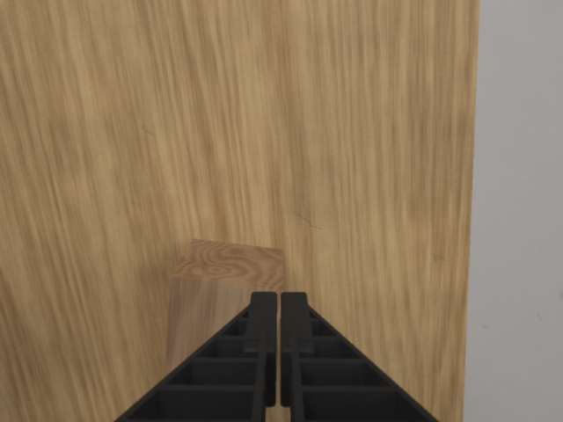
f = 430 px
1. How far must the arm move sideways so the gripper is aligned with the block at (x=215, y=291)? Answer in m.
left 0.026 m
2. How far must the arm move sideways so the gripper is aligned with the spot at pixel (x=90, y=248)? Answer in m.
left 0.096 m
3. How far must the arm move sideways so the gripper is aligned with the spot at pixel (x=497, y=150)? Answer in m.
right 0.104 m
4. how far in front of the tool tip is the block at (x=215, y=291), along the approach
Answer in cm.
3.9 cm
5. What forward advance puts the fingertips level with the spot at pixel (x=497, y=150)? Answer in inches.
3.3 in
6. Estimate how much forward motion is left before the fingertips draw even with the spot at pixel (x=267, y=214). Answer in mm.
84 mm
